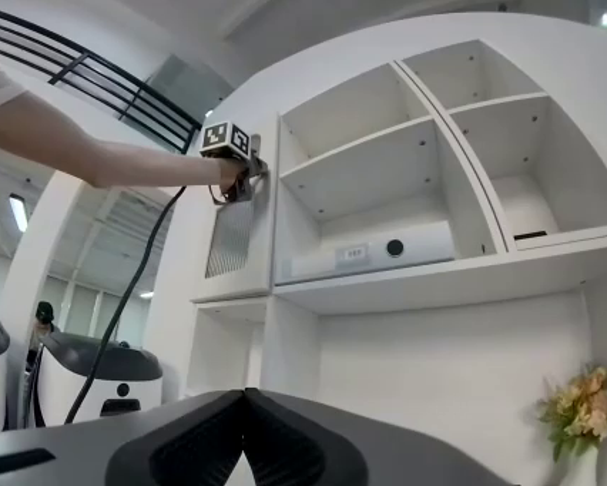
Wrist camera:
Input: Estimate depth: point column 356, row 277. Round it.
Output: about 0.35 metres
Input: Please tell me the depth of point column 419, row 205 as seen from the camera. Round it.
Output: about 0.61 metres
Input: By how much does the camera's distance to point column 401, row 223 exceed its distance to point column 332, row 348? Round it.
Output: about 0.08 metres
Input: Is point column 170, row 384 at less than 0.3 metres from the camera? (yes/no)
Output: no
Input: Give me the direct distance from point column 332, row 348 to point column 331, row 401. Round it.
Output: about 0.14 metres
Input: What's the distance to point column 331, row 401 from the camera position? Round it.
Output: about 0.47 metres
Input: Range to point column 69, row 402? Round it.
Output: about 0.29 metres
